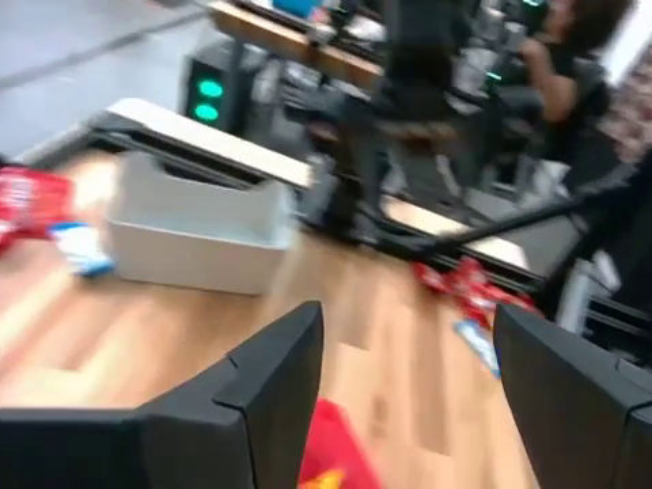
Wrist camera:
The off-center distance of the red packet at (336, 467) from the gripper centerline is 1.6in left.
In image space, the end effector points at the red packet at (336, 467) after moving down.
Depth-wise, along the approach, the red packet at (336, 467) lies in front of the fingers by 7.0in.
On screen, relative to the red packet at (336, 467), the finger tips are higher.
